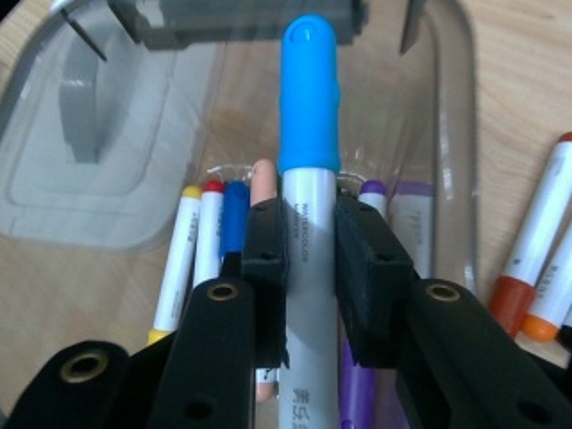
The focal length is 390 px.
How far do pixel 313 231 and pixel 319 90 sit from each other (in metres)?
0.039

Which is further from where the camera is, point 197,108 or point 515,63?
point 197,108

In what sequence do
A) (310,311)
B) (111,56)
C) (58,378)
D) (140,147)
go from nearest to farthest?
(58,378)
(310,311)
(111,56)
(140,147)

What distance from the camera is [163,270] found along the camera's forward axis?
0.821ft

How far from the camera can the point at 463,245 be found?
98mm

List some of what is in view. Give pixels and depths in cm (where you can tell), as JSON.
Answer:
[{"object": "clear plastic box", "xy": [8, 179]}, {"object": "smooth cylindrical blue-capped marker", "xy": [308, 170], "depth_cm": 10.3}]

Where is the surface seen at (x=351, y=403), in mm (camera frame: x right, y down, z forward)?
(32, 92, 191)

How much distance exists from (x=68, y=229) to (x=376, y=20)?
0.793ft

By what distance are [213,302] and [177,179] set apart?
0.203m

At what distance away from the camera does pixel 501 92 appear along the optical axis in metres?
0.239

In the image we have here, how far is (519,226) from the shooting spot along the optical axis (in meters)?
0.215

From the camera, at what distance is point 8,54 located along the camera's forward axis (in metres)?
0.350

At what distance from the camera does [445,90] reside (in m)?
0.108

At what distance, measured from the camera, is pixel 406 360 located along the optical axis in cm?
7.3

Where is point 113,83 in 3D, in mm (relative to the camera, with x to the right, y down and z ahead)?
(-88, -67, 194)

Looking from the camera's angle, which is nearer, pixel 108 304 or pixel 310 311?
pixel 310 311

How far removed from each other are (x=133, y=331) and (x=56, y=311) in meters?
0.062

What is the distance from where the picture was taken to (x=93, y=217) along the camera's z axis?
266 mm
